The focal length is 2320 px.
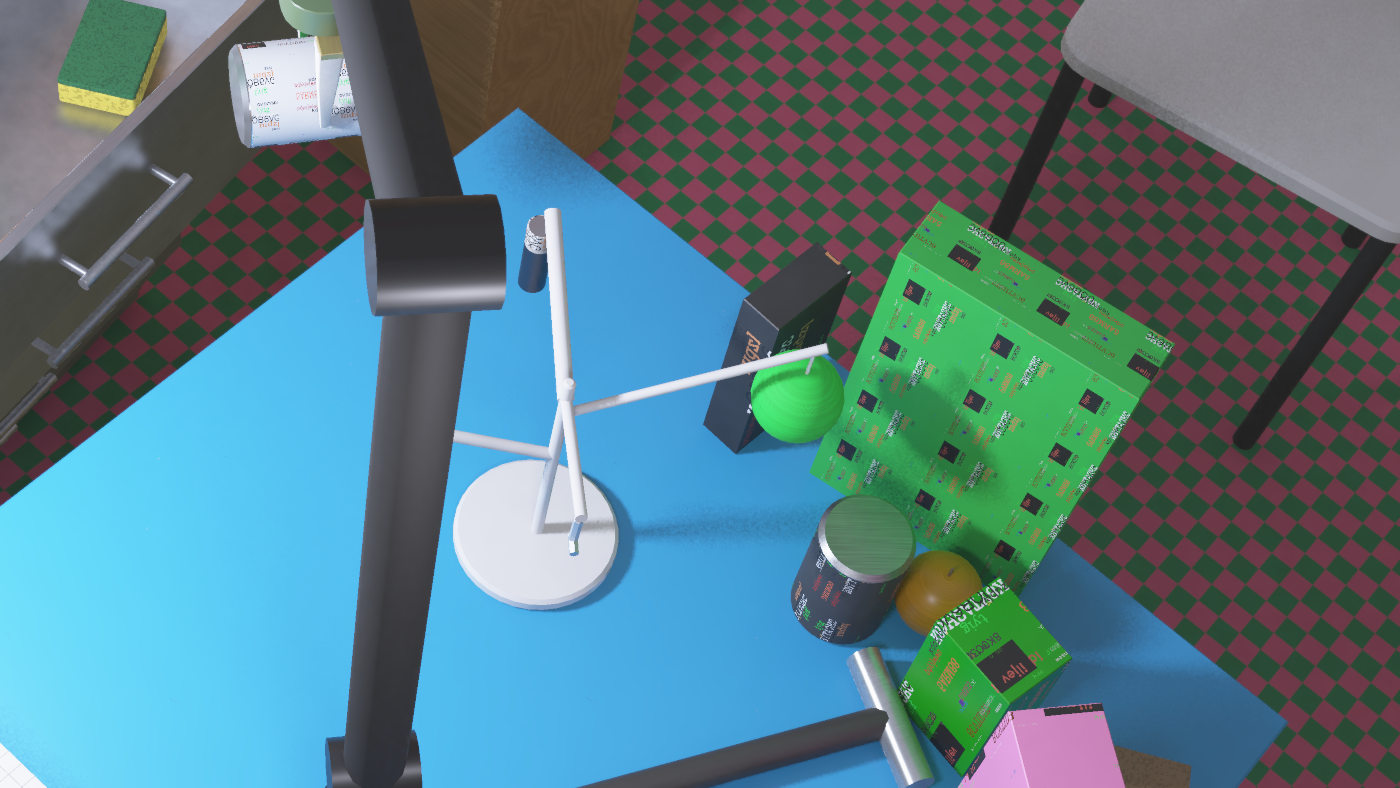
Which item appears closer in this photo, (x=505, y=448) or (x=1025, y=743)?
(x=1025, y=743)

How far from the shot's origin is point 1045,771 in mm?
1502

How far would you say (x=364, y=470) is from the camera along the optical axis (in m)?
1.785

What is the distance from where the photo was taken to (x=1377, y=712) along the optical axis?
267.1cm

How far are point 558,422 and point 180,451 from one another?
0.327 m

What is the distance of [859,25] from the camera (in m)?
3.107

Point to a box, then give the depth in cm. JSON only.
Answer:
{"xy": [980, 672], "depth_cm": 163.3}

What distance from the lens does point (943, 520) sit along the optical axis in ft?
5.881

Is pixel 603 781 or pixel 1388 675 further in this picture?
pixel 1388 675

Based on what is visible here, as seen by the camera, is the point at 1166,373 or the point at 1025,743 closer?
the point at 1025,743

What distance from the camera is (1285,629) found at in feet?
8.892

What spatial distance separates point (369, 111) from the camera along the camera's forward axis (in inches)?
45.09

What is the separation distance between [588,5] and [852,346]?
1.759 ft

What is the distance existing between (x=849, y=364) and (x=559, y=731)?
1.182 m

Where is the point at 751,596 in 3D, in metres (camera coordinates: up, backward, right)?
(-0.155, -1.782, 0.040)

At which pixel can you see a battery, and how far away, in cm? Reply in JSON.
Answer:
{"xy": [534, 257], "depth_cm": 169.1}

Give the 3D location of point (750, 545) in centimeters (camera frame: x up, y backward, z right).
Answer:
(-11.8, -180.6, 3.9)

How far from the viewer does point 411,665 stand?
138.5 cm

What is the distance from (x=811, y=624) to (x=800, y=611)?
0.013 meters
